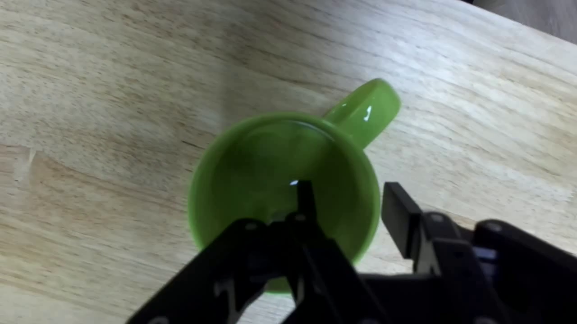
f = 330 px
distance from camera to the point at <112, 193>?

242 millimetres

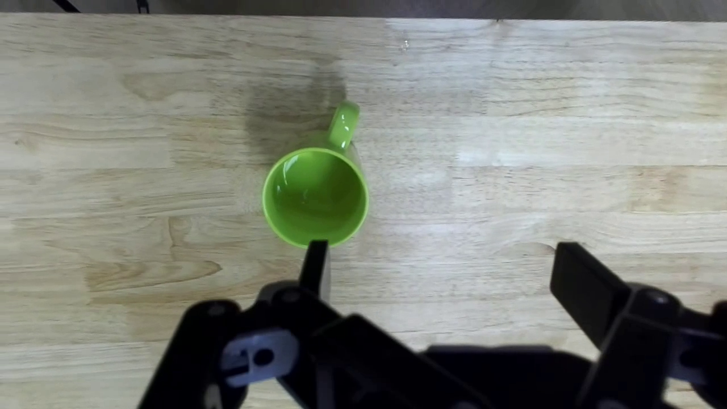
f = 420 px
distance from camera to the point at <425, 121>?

411 millimetres

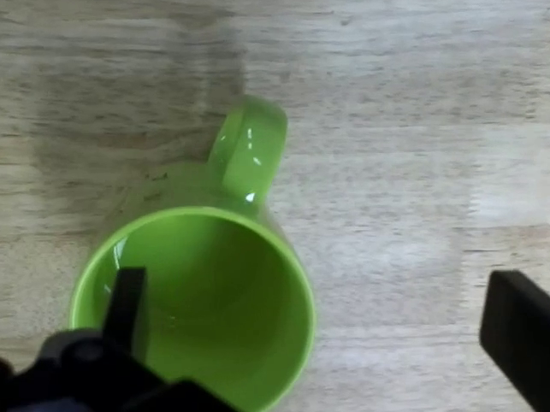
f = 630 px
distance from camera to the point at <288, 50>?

288 millimetres

